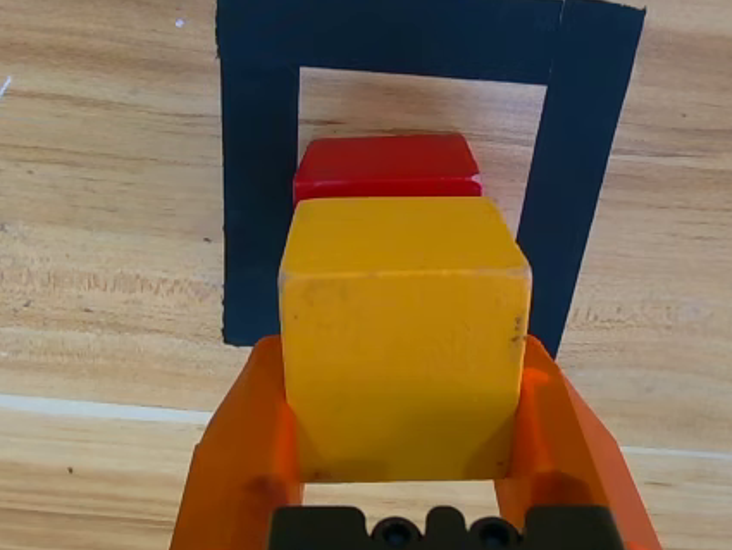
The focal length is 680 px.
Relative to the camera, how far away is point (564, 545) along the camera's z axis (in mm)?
73

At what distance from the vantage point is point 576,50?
16.9 centimetres

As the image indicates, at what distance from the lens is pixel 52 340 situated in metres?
0.208

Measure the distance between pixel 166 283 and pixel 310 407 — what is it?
0.101 metres

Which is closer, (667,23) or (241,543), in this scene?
(241,543)

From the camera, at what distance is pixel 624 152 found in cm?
17.9

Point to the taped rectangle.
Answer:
(259, 154)

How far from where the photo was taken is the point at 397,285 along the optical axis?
104mm

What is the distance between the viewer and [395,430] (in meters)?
0.115

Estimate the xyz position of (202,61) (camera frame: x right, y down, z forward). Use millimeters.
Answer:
(-41, -53, 172)

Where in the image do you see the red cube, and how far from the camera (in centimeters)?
[386,166], 15.1 centimeters

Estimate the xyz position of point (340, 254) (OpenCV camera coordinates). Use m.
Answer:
(-0.004, -0.003, 0.110)

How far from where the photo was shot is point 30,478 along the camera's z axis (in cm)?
23.2

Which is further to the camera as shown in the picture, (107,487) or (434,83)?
(107,487)

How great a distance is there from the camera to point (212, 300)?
0.201m

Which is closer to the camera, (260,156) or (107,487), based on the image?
(260,156)

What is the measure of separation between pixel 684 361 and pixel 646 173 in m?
0.063

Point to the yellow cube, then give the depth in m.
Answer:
(403, 335), 0.108 m

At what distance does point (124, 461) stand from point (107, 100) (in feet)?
0.396

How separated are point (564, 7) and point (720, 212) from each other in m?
0.071
